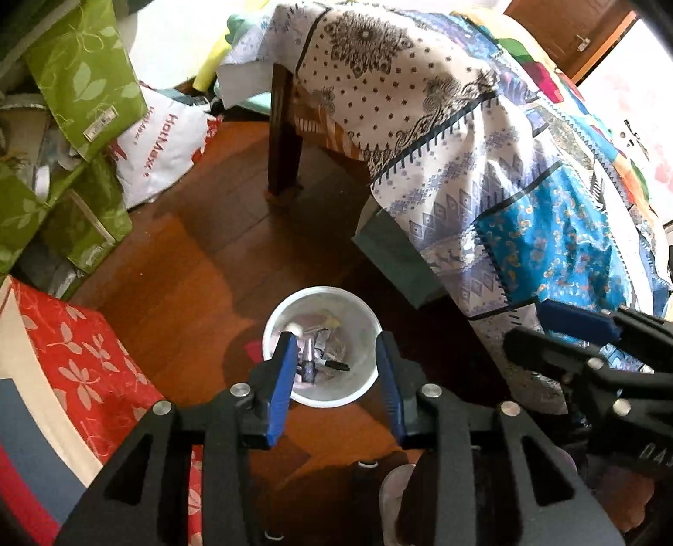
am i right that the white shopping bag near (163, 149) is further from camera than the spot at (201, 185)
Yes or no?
no
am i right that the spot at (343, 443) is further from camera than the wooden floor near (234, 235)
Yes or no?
no
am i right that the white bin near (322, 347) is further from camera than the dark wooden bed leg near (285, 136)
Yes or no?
yes
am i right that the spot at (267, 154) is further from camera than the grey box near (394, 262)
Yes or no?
yes
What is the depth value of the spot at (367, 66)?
225 millimeters
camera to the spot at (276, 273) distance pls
599 millimeters
